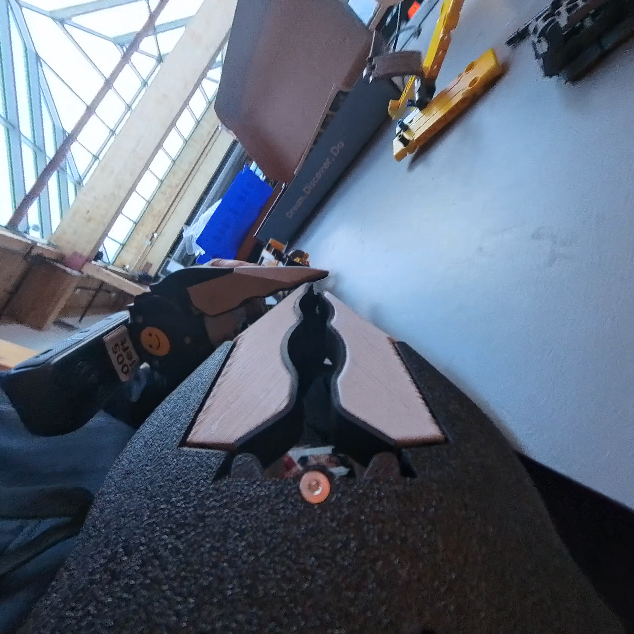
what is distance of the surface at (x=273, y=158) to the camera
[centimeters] around 66.2 cm
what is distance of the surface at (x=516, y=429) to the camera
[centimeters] around 6.8 cm
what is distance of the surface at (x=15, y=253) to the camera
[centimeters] around 374.1 cm
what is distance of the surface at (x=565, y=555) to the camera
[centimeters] around 4.6 cm
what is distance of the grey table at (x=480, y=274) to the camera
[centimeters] around 10.1 cm
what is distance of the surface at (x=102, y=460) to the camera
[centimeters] around 24.4 cm
